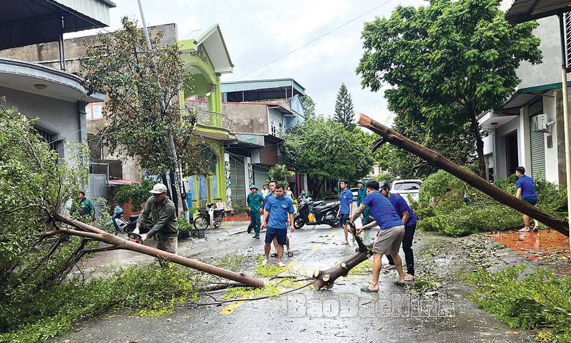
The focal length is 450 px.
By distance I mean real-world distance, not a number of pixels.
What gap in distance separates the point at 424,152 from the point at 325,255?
436cm

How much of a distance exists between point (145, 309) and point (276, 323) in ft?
6.13

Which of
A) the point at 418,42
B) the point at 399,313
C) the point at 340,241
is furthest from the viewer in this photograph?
the point at 418,42

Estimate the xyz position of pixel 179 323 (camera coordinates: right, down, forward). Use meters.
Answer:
(-1.28, 1.83, 5.40)

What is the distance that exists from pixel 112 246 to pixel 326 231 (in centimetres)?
995

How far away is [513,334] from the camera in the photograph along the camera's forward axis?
4.52m

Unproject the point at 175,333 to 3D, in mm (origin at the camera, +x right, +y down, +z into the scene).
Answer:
(-1243, 1825, 5051)

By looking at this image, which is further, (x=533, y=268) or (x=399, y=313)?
(x=533, y=268)

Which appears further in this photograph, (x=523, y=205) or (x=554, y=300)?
(x=523, y=205)

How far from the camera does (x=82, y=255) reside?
251 inches

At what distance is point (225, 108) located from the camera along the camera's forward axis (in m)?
34.9

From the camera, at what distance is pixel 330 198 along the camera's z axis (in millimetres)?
45062

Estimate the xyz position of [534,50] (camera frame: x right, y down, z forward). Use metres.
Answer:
(8.17, -3.97, 14.68)

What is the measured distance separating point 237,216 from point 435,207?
13569 mm

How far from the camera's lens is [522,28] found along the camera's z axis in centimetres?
1478

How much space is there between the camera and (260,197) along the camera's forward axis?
1393cm

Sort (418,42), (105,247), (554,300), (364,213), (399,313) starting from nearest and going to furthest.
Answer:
(554,300) < (399,313) < (105,247) < (364,213) < (418,42)

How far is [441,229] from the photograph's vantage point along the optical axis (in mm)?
12891

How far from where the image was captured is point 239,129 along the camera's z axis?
1373 inches

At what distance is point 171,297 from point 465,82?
510 inches

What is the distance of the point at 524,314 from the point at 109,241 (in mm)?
5147

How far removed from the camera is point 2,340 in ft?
15.8

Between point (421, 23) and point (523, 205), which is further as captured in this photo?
point (421, 23)
